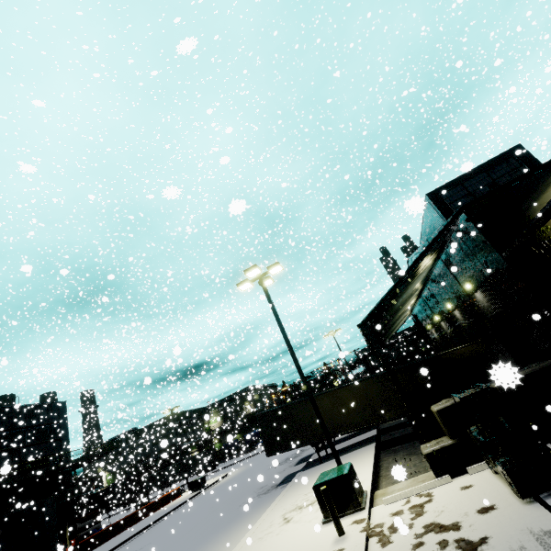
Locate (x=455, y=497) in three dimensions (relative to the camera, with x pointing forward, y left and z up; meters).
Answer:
(7.94, -4.83, -5.99)

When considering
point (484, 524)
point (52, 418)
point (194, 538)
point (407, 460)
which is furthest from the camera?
point (52, 418)

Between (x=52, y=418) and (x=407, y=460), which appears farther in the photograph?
(x=52, y=418)

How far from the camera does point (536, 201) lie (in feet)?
38.2

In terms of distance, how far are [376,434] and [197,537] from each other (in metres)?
12.6

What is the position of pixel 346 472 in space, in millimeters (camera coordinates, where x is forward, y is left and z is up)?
(9797, -2373, -6597)

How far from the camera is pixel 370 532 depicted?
8047mm

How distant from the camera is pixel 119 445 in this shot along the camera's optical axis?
3089 inches

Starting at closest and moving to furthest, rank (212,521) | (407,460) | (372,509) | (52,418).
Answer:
(372,509) < (407,460) < (212,521) < (52,418)

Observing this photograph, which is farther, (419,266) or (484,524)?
(419,266)

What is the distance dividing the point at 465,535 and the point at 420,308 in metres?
25.0

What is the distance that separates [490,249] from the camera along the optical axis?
11.7 metres

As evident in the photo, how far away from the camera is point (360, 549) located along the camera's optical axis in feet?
23.3

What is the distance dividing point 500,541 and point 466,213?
1060 centimetres

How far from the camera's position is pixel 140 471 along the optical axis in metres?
69.4

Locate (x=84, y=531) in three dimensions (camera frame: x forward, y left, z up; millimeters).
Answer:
(34083, 22500, -30257)

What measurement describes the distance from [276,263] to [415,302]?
16.9 metres

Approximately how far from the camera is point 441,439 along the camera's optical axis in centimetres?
1014

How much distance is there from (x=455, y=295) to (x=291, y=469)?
17523mm

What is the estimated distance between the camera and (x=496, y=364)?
17.1 meters

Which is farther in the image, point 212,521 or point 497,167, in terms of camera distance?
point 212,521

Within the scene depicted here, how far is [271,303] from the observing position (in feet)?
46.4

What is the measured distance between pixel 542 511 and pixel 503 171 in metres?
15.3
